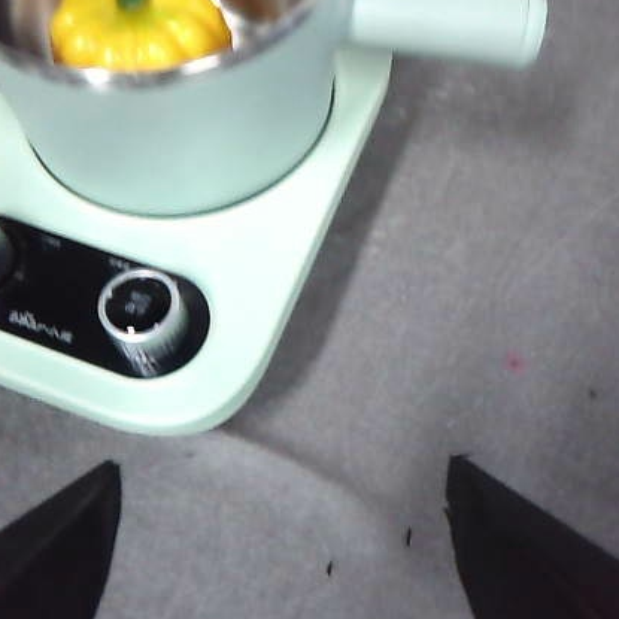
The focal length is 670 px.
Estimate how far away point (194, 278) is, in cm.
29.3
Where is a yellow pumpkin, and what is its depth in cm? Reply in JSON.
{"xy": [137, 20], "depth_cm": 29.1}
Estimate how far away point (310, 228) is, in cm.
30.1
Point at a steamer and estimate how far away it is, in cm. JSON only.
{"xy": [182, 121], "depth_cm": 25.1}
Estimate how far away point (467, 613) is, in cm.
28.2
